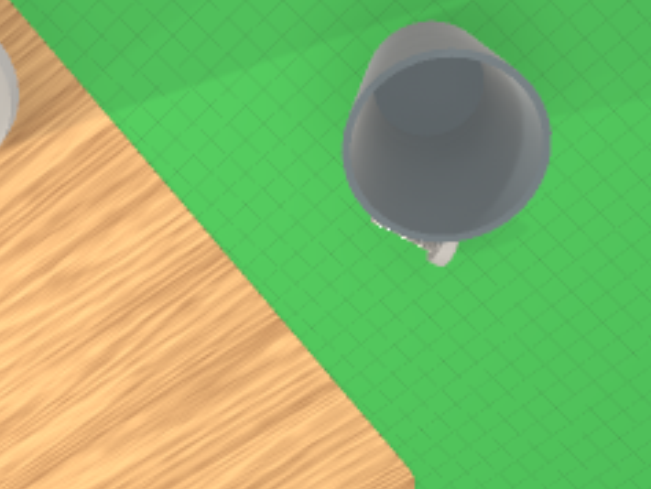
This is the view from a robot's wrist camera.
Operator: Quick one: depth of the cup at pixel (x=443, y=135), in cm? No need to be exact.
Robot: 51 cm
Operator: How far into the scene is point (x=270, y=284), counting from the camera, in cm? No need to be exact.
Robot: 54 cm
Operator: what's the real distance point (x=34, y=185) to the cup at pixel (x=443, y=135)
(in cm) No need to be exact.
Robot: 18 cm
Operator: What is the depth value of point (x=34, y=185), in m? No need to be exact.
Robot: 0.52 m
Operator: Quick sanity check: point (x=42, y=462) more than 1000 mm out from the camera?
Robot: nope
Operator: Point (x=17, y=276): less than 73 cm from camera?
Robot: yep
